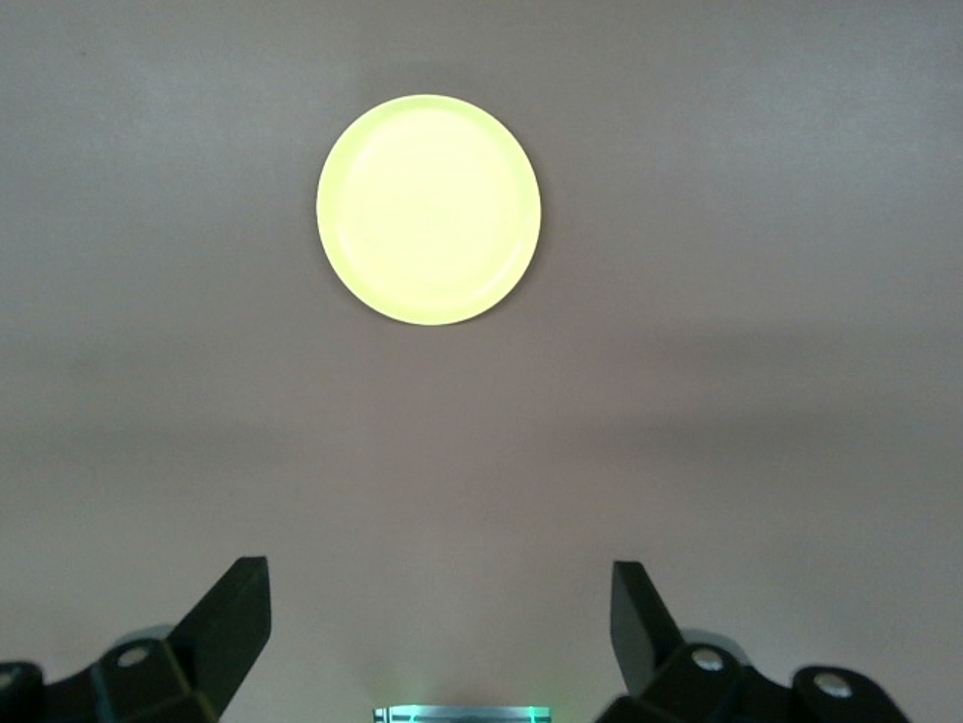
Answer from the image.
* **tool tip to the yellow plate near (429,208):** 0.384 m
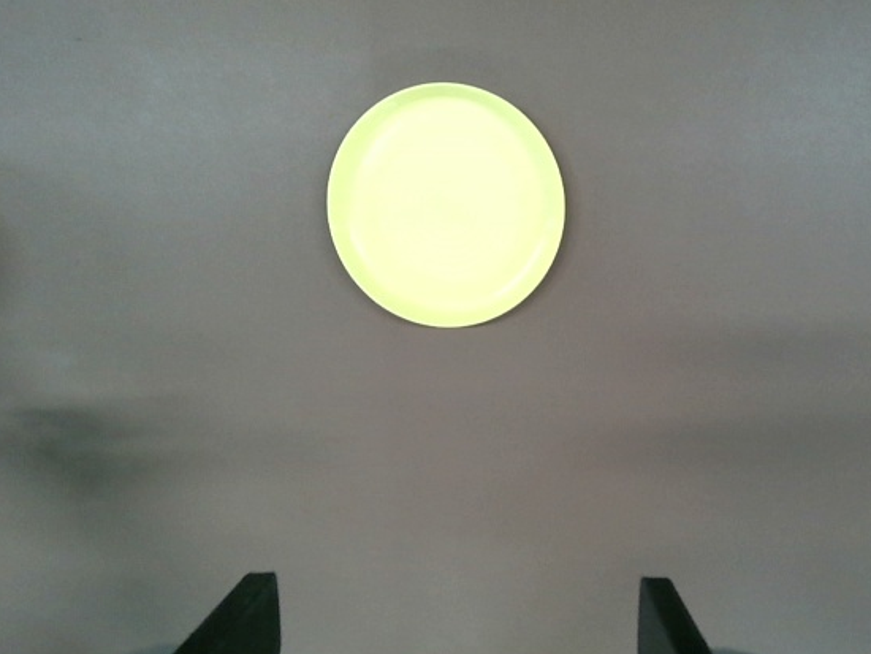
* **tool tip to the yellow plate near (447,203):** 0.380 m
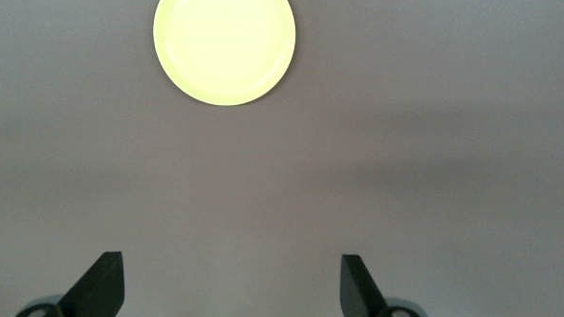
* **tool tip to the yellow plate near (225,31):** 0.384 m
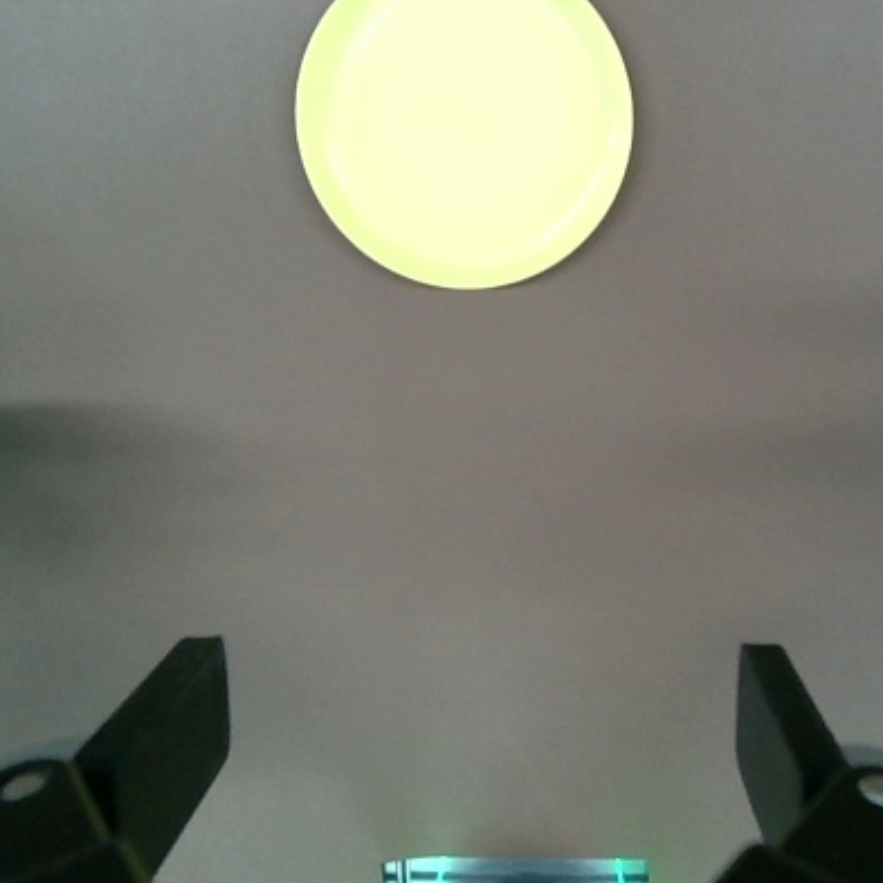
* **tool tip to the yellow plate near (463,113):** 0.380 m
